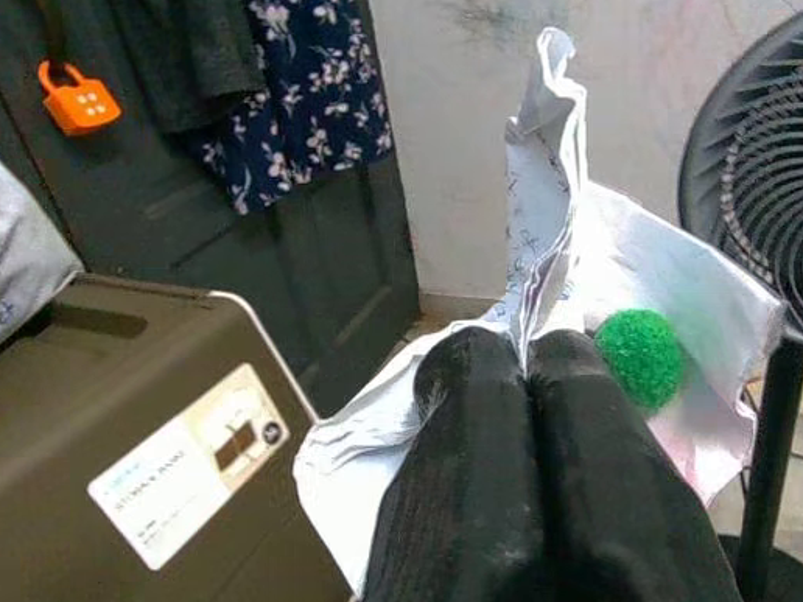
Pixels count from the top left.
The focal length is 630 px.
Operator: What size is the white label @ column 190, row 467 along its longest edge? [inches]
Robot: 3.9 in
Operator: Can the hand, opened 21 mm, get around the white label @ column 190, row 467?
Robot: no
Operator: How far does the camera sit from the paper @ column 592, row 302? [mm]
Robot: 122 mm
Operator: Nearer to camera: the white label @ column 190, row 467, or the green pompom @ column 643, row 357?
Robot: the green pompom
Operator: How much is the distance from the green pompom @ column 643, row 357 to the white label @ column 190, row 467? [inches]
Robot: 10.4 in
